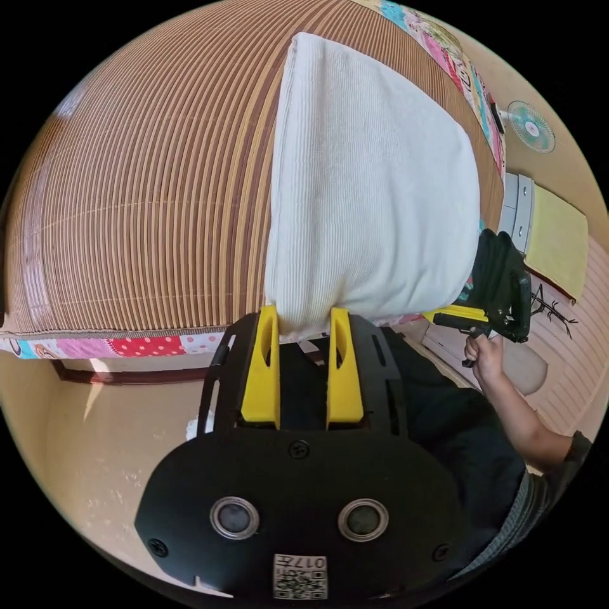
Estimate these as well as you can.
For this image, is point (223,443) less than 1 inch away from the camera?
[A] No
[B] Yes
A
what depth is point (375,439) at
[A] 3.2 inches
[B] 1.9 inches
B
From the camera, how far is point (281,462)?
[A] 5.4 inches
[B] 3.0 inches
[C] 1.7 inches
C
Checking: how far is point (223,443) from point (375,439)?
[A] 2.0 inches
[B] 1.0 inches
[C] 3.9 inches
A
